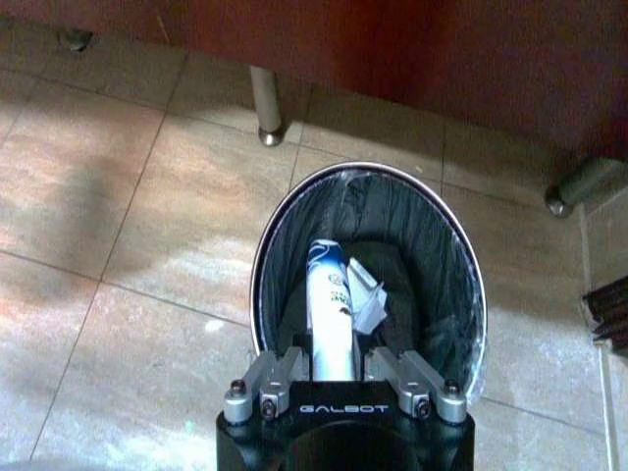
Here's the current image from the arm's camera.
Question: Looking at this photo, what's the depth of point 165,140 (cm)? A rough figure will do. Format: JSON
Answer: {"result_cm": 69}

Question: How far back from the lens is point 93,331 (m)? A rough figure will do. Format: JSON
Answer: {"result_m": 0.57}

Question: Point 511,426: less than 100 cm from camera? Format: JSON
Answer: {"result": true}

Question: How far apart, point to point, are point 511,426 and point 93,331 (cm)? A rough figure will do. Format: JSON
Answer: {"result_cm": 73}

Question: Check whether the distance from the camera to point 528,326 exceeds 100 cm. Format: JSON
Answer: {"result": false}

